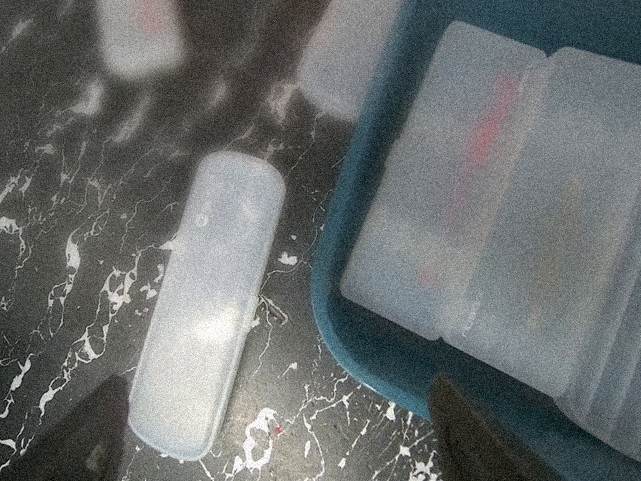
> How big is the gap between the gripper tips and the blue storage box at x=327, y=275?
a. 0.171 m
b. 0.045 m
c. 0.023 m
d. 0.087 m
d
